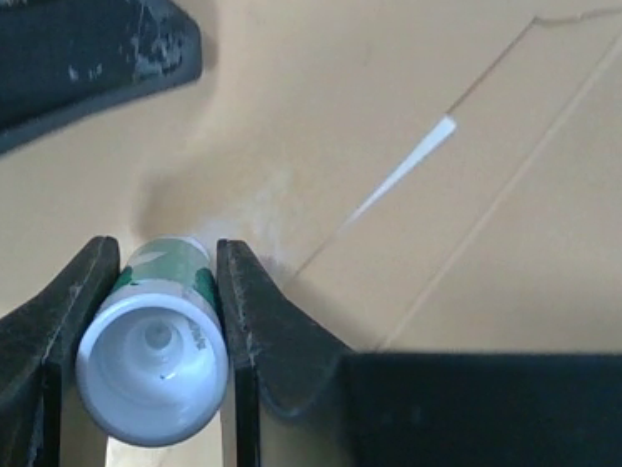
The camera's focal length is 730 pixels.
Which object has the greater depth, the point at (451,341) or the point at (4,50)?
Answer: The point at (451,341)
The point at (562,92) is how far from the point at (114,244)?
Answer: ~10cm
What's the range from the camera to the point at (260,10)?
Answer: ~15cm
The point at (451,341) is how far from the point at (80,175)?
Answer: ~9cm
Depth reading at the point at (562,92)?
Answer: ~16cm
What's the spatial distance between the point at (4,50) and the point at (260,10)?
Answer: ~6cm
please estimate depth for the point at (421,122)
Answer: ~16cm
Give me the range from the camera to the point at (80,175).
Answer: ~16cm
